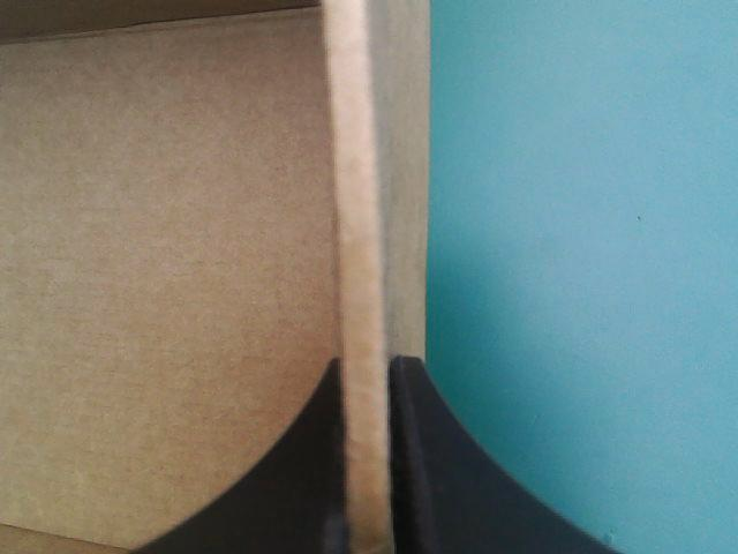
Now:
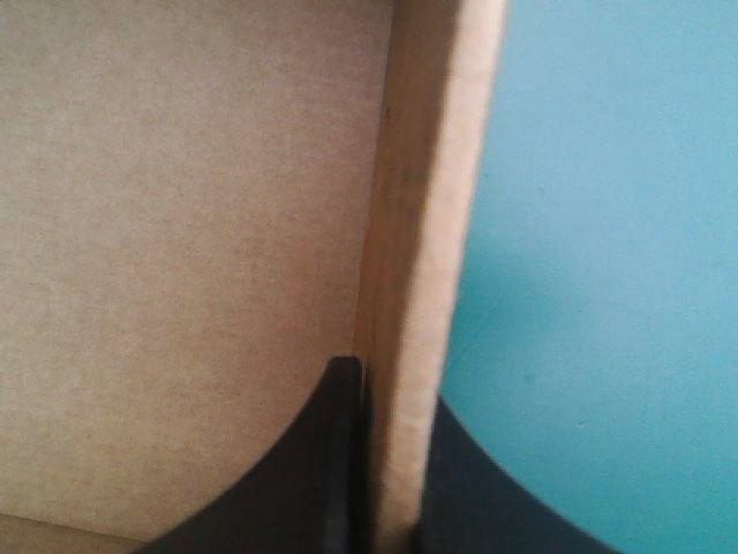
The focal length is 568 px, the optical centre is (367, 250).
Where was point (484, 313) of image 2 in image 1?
[497, 351]
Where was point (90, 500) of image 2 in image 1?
hidden
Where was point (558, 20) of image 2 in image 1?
[531, 216]
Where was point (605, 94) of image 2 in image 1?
[554, 248]
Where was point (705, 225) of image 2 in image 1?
[608, 312]
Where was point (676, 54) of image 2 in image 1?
[587, 232]
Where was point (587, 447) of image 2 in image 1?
[553, 430]
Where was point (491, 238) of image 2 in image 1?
[500, 313]
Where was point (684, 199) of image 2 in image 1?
[596, 298]
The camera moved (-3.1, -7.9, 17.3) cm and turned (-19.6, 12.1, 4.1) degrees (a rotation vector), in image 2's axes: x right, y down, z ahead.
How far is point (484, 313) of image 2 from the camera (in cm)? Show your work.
Match in image 1: (497, 351)
Lens distortion: small
With the camera's turn undone = (497, 351) rotated by (19.6, -12.1, -4.1) degrees = (374, 149)
Shift in y = 149 - 313 = -164 px
Pixels from centre = 149 - 250 = -101 px
Depth = (focal length · move down - pixels from centre · move ahead) / shift = (568 · (-7.9) - (-101) · 17.3) / (-164) = (-4487.2 - (-1747.3)) / (-164) = -2739.9 / (-164) = 16.7 cm
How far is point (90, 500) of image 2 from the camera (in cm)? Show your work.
Match in image 1: hidden, so can't triangulate
Depth by eye ≈ 17.6 cm
